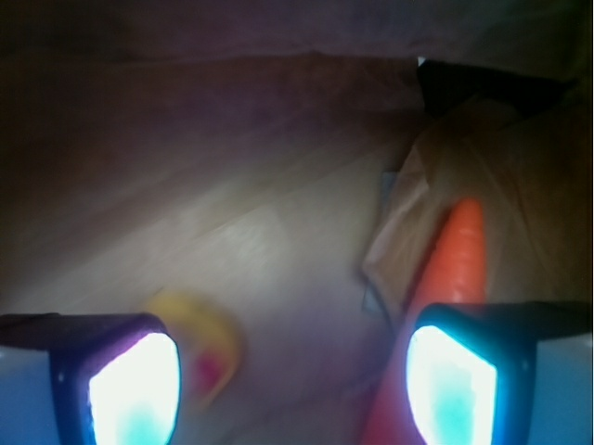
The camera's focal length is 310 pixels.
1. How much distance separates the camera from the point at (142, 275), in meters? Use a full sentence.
The depth of the point at (142, 275) is 0.100 meters.
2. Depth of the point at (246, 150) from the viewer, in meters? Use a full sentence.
Seen from the camera, the point at (246, 150) lies at a depth of 0.103 meters.
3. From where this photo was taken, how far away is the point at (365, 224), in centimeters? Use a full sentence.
The distance from the camera to the point at (365, 224) is 10.2 centimeters.
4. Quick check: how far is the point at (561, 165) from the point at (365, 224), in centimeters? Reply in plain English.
Straight-line distance, the point at (561, 165) to the point at (365, 224): 6.3 centimeters.
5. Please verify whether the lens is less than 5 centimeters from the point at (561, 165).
nope
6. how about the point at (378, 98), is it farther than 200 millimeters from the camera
nope
